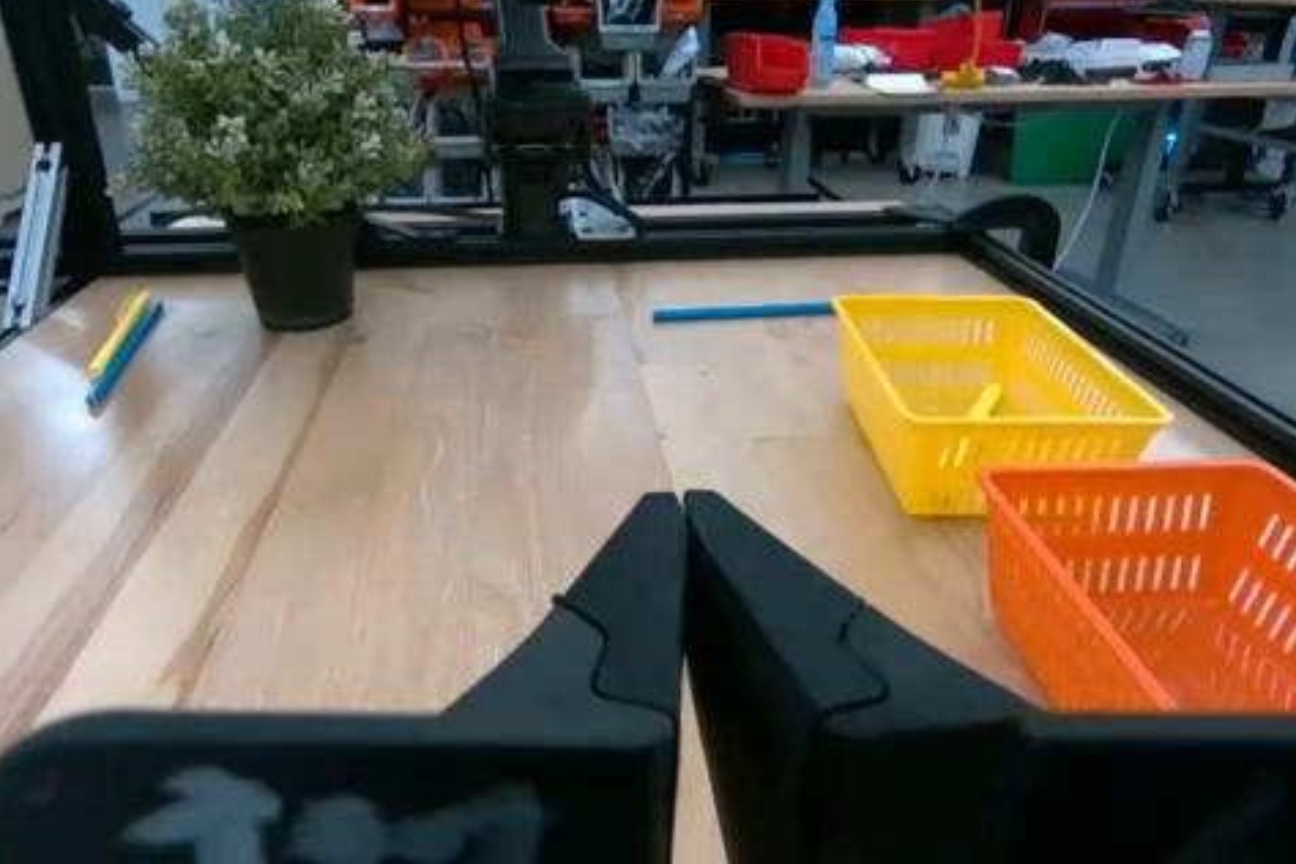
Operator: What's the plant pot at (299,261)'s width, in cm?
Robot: 7.1 centimeters
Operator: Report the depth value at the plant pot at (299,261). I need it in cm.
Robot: 57.5 centimeters
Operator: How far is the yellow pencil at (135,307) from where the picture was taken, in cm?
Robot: 62.7 centimeters
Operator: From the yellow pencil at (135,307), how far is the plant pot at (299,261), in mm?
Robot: 148 millimeters
